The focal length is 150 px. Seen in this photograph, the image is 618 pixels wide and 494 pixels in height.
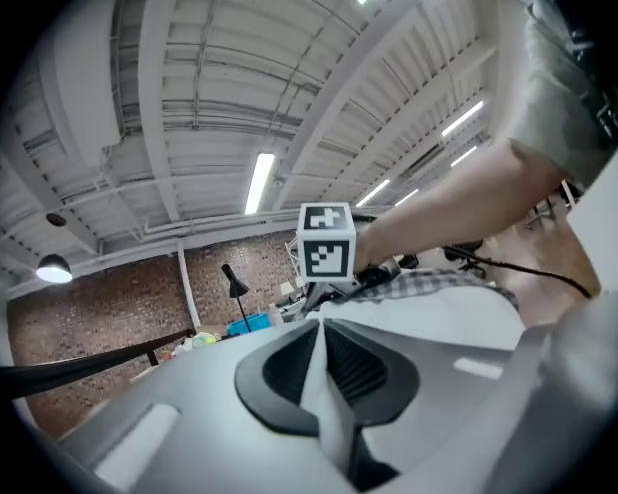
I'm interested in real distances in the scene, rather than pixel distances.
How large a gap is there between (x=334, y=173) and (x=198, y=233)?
3168 mm

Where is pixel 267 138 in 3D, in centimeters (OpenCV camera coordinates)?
(-60.5, -153.9, 184.6)

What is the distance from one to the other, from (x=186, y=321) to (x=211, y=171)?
243.4 cm

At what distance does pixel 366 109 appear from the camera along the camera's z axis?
5.982ft

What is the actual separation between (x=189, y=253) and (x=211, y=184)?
1339 mm

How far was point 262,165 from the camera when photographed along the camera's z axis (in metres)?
1.602

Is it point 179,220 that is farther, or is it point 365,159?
point 365,159

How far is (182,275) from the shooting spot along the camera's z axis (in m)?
2.165

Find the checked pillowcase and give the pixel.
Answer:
(436,282)

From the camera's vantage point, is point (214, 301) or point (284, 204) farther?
point (284, 204)

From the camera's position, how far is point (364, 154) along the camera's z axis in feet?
9.023

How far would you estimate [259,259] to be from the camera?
3089 millimetres

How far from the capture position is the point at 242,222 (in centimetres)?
293.4

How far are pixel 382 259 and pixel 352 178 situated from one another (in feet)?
11.719

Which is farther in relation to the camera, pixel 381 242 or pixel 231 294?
pixel 231 294

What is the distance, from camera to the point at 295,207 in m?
3.974

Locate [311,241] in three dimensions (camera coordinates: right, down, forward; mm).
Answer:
(3, -6, 160)

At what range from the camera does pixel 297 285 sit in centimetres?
265.9
